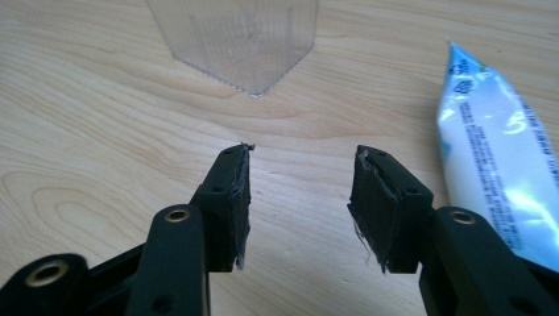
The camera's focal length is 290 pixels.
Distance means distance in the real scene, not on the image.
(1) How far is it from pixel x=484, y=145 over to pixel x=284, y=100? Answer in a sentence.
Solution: The vector from pixel x=484, y=145 to pixel x=284, y=100 has a length of 12.4 cm.
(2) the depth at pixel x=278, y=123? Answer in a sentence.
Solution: The range from the camera to pixel x=278, y=123 is 19.7 cm.
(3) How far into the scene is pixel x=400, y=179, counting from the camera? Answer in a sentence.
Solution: From the viewpoint of this photo, pixel x=400, y=179 is 7.9 cm away.
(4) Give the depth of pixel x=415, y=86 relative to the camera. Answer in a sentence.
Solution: From where the picture was taken, pixel x=415, y=86 is about 20.9 cm away.
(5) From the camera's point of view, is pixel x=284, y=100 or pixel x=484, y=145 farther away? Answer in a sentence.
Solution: Ranking pixel x=484, y=145 and pixel x=284, y=100 by depth, the farther comes out as pixel x=284, y=100.
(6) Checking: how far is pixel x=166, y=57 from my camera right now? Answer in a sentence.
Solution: The distance from the camera to pixel x=166, y=57 is 24.8 cm.
